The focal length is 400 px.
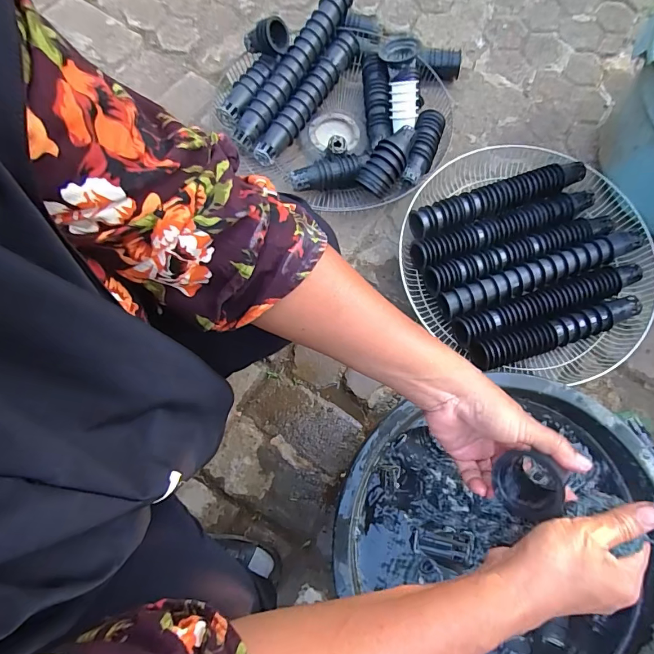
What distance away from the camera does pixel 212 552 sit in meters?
0.334

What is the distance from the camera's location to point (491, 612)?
0.725ft

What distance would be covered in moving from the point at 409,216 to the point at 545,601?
58.7 cm

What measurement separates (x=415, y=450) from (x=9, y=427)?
0.438m

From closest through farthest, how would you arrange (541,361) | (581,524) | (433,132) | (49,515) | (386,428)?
(49,515), (581,524), (386,428), (541,361), (433,132)

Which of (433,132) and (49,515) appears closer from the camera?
(49,515)

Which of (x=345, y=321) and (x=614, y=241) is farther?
(x=614, y=241)

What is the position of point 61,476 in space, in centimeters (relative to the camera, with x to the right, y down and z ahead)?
(-13.0, 7.5, 20.3)

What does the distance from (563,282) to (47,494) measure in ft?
2.390

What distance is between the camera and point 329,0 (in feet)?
2.629

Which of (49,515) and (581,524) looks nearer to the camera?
(49,515)

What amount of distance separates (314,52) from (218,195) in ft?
2.330

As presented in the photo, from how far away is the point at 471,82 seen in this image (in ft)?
2.832

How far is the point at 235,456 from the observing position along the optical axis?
2.124ft

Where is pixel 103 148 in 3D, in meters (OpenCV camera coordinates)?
(-0.106, -0.084, 0.206)

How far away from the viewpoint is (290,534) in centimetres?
62.3

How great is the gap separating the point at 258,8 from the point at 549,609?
3.808 feet

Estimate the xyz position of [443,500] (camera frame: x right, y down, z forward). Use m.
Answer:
(0.154, 0.228, 0.495)

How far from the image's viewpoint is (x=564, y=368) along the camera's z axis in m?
0.649

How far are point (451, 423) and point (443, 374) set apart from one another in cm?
4.2

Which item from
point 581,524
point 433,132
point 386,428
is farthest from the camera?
point 433,132

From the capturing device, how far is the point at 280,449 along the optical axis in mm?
652

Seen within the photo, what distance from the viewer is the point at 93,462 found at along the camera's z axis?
0.735 feet
